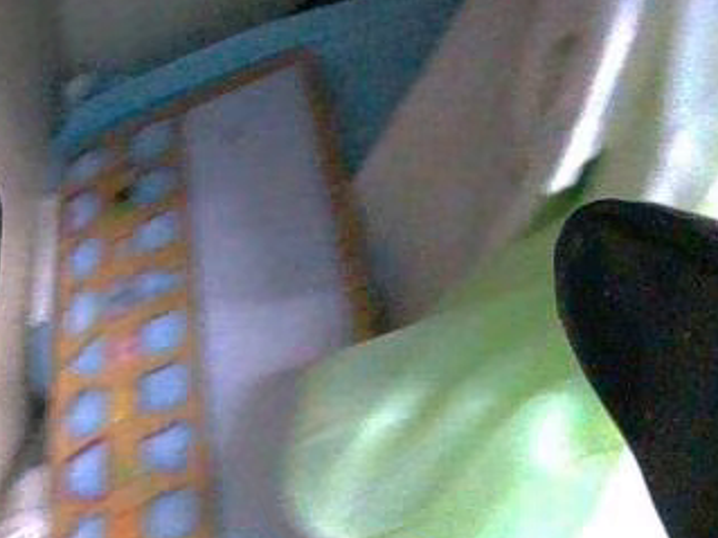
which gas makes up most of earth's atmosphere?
Nitrogen
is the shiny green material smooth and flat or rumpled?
It looks rumpled, with soft folds and shiny highlights.
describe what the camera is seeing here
A blurry close-up of a flat orange-edged item with rows of pale bluish patches and a plain greyish panel, next to shiny light green material, with a black gripper-like tip at the right.
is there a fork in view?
No, no fork visible.
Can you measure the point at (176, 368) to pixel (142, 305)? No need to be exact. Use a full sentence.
Measured in 3D, the distance from the point at (176, 368) to pixel (142, 305) is 5 cm.
